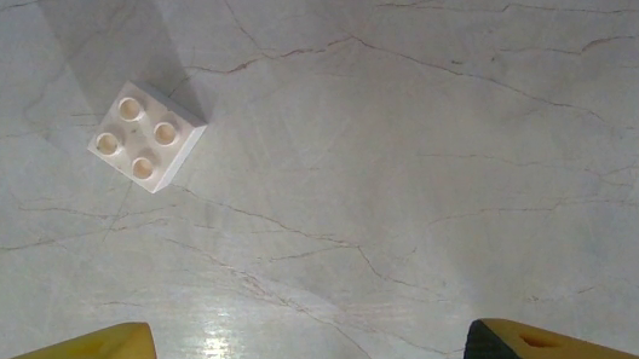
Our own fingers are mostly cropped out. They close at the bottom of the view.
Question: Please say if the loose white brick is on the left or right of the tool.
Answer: left

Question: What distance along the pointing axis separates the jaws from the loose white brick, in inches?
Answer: 3.9

